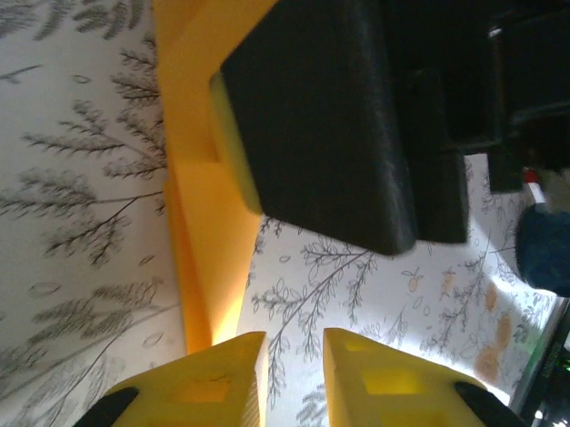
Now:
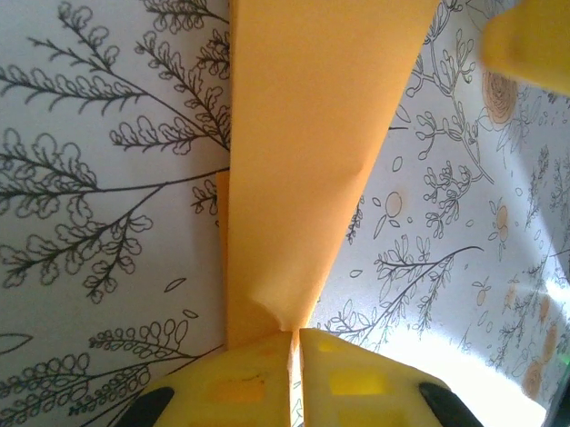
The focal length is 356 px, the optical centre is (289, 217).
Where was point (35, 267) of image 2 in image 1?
[61, 246]
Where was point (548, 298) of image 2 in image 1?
[494, 290]
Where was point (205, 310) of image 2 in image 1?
[166, 278]
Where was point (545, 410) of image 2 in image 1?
[509, 394]
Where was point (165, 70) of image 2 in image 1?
[135, 130]
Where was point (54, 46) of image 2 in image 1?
[70, 123]
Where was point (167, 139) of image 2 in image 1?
[138, 170]
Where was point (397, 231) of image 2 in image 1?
hidden
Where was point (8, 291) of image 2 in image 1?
[46, 259]
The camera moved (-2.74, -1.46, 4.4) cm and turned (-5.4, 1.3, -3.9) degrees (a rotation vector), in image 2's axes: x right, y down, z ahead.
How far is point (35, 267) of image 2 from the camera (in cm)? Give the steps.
In image 1: (61, 246)
Lens distortion: small
With the camera's turn undone = (61, 246) rotated by (5.4, -1.3, 3.9) degrees = (49, 197)
Shift in y = 197 - 267 = -70 px
Pixels from centre = 197 - 217 = -20 px
Depth = (focal length * move down - pixels from centre * move ahead) / shift = (356 * (-1.46) - (-20) * 4.4) / (-70) = (-519.76 - (-88)) / (-70) = -431.76 / (-70) = 6.2 cm
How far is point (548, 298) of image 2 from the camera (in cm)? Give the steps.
In image 1: (494, 290)
Lens distortion: small
With the camera's turn undone = (494, 290) rotated by (5.4, -1.3, 3.9) degrees = (476, 268)
Shift in x = 476 - 548 = -72 px
Pixels from centre = 476 - 289 = 187 px
Depth = (focal length * move right - pixels from centre * move ahead) / shift = (356 * (-2.74) - 187 * 4.4) / (-72) = (-975.44 - 822.8) / (-72) = -1798.24 / (-72) = 25.0 cm
